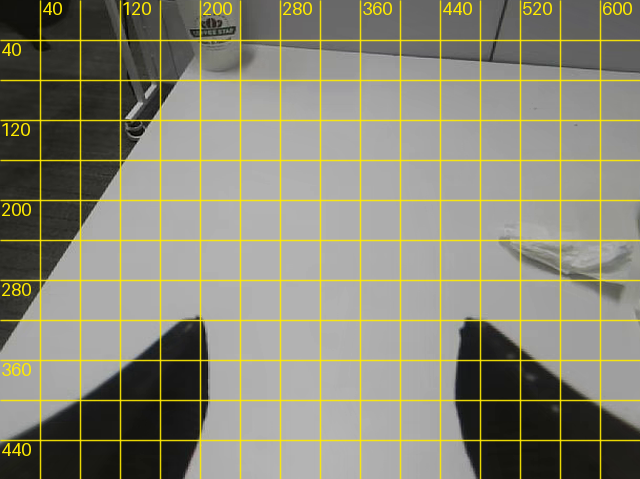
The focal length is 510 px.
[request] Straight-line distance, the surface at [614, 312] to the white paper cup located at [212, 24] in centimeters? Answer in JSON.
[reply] {"value_cm": 50.7}
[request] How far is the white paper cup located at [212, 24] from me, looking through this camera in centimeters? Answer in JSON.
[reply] {"value_cm": 59.7}
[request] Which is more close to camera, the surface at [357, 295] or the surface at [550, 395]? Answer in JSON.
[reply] {"value": "surface at [550, 395]"}
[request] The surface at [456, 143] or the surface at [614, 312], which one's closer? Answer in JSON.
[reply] {"value": "surface at [614, 312]"}
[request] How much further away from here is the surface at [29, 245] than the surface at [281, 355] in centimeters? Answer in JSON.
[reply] {"value_cm": 86.6}
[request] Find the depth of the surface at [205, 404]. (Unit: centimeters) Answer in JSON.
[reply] {"value_cm": 11.9}
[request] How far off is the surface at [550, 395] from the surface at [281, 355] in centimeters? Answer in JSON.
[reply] {"value_cm": 31.7}
